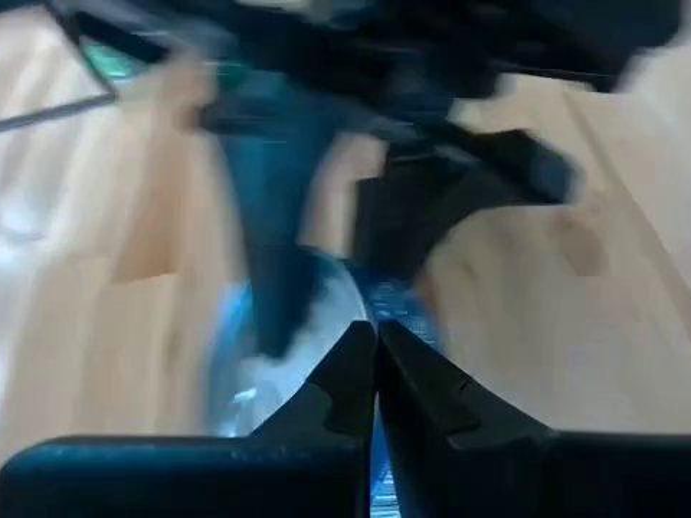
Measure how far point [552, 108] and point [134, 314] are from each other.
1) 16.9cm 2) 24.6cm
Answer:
2) 24.6cm
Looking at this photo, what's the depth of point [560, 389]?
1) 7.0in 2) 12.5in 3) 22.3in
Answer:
1) 7.0in
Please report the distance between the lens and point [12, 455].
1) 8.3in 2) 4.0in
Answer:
1) 8.3in
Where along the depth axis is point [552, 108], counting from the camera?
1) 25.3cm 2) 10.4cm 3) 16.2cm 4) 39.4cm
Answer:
1) 25.3cm
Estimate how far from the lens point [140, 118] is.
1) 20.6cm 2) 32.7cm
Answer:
2) 32.7cm
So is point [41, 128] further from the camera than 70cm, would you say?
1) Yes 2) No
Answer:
2) No
